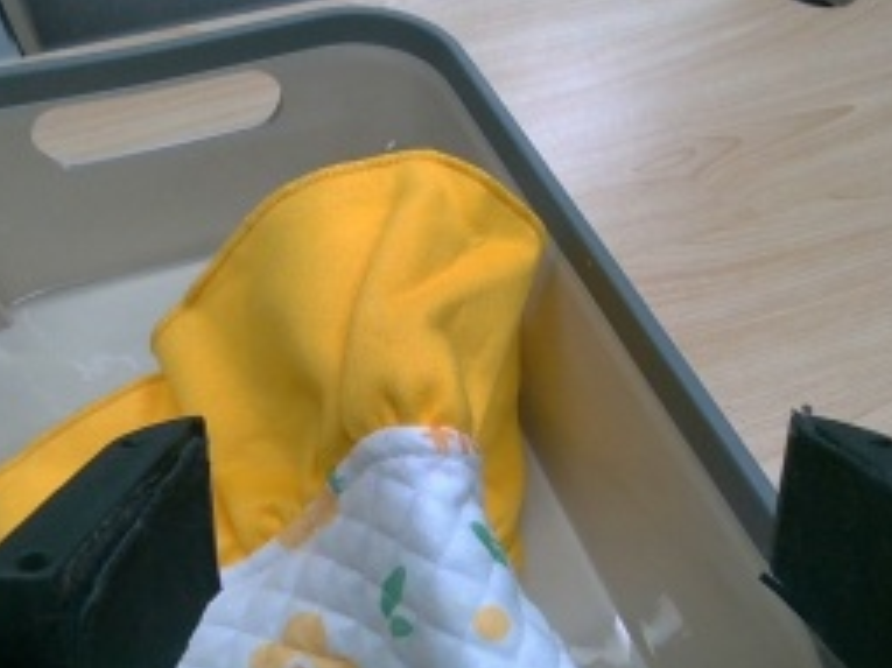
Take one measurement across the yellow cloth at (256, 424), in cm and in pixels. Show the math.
Actual size ≈ 9.2 cm
Opposite edges: (247, 552), (275, 193)
Apparent size = √((275 − 247)² + (552 − 193)²) = 360 px
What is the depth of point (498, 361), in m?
0.188
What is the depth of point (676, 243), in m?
0.327
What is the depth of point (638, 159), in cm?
35.7
